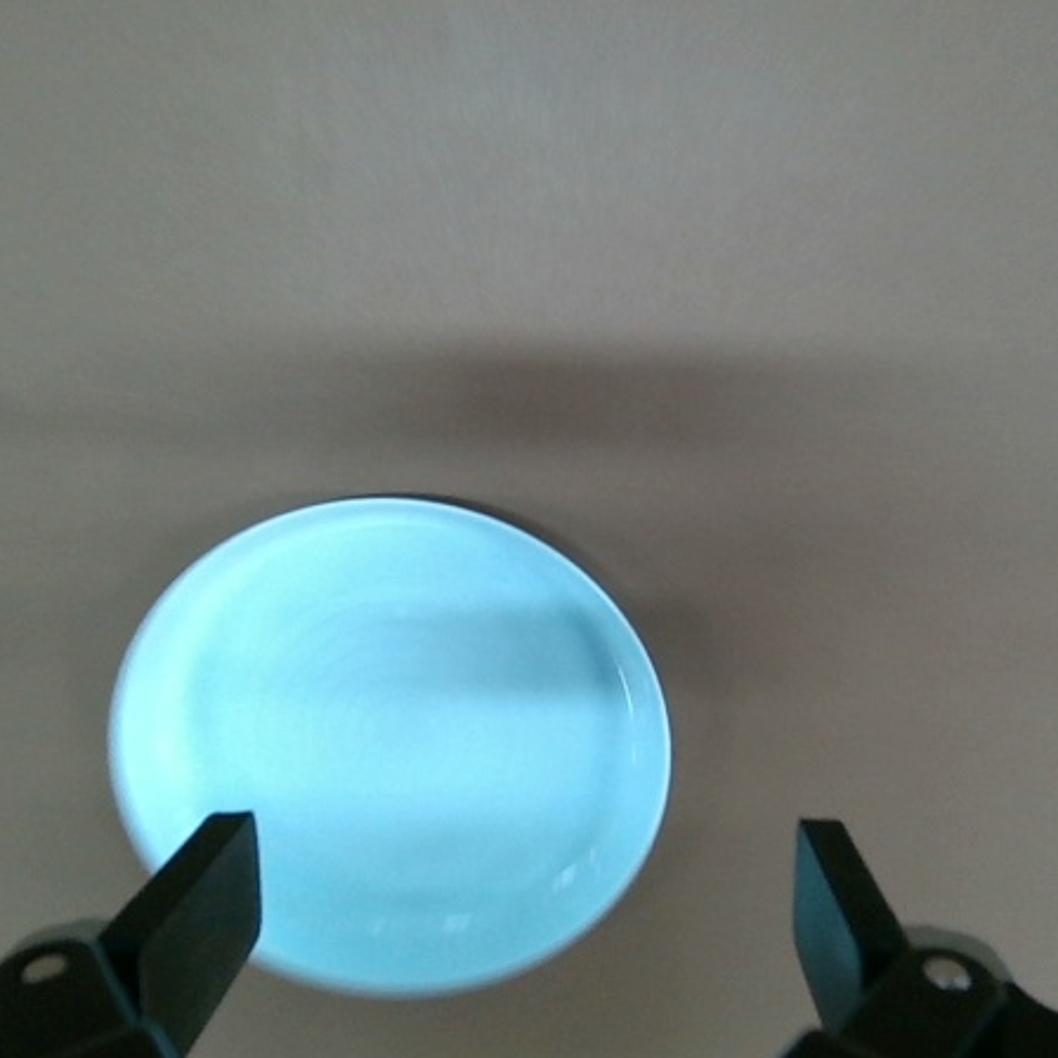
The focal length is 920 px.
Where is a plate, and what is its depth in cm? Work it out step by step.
Pixel: (393, 676)
Edges: (192, 568), (597, 919)
Apparent span = sqrt((597 - 192)^2 + (919 - 568)^2) = 536 px
True span: about 18.6 cm
Distance from the camera = focal length * true span / apparent span = 920 * 18.6 / 536 = 31.9 cm
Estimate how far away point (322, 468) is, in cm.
29.6
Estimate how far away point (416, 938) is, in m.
0.33
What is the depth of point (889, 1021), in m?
0.10
